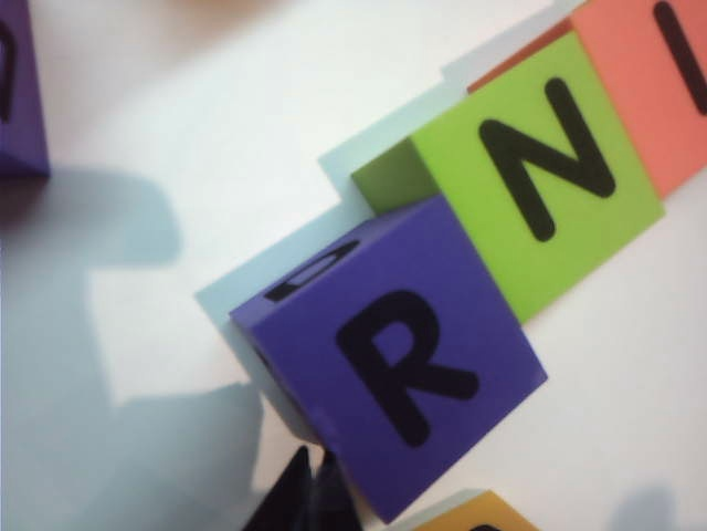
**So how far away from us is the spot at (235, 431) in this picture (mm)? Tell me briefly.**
In camera coordinates, the spot at (235, 431) has a depth of 148 mm.

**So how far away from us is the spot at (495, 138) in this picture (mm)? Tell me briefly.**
In camera coordinates, the spot at (495, 138) has a depth of 112 mm.

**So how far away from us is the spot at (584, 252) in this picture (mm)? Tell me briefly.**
In camera coordinates, the spot at (584, 252) has a depth of 119 mm.

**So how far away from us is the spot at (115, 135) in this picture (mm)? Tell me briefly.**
In camera coordinates, the spot at (115, 135) has a depth of 138 mm.

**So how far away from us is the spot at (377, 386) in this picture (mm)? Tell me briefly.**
In camera coordinates, the spot at (377, 386) has a depth of 103 mm.

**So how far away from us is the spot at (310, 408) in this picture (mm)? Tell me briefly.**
In camera coordinates, the spot at (310, 408) has a depth of 100 mm.

